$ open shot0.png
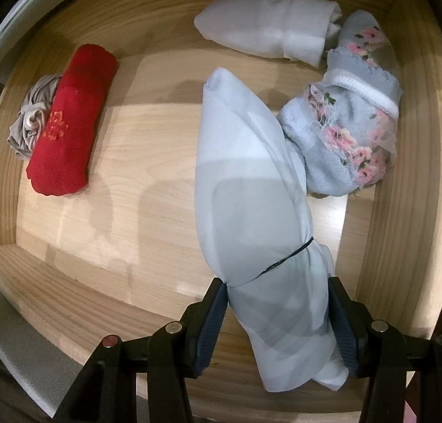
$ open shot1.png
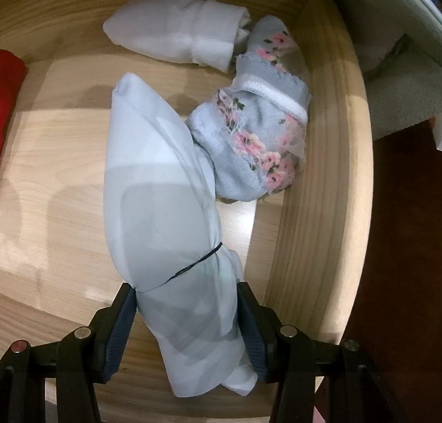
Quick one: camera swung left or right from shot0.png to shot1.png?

right

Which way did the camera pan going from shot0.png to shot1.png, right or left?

right

